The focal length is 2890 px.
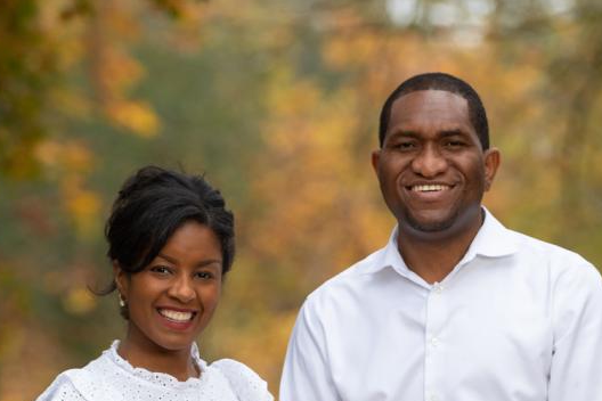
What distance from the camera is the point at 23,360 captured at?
3649cm

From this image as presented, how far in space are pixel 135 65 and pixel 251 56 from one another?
5.75 meters

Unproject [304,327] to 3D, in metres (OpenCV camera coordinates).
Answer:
(0.01, 0.33, 7.58)

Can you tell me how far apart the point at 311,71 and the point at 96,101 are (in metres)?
33.0

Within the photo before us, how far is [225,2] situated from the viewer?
119 ft

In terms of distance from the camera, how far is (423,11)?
2129 cm

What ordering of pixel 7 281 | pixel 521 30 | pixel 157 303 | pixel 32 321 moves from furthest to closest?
pixel 32 321 → pixel 521 30 → pixel 7 281 → pixel 157 303

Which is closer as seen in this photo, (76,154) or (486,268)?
(486,268)

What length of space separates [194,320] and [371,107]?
68.4 feet

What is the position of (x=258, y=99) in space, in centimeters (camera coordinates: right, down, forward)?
(-60, -141, 4046)

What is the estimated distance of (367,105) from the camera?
27.4 metres

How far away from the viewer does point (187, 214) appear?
6715mm

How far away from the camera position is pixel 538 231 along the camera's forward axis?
32.9m

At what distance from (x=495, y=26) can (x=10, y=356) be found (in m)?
15.3

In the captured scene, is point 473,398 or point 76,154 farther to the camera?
point 76,154

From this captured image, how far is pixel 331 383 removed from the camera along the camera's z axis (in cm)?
740

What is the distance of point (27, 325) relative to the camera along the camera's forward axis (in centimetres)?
3419

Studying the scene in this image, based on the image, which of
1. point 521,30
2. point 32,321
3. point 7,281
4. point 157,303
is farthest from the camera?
point 32,321

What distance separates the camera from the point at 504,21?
2443cm

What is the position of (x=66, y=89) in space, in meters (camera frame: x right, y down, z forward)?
(-1.45, -0.69, 17.92)

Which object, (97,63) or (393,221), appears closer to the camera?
(97,63)

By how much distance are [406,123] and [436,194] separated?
7.8 inches

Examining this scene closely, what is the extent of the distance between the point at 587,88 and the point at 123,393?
13.2m
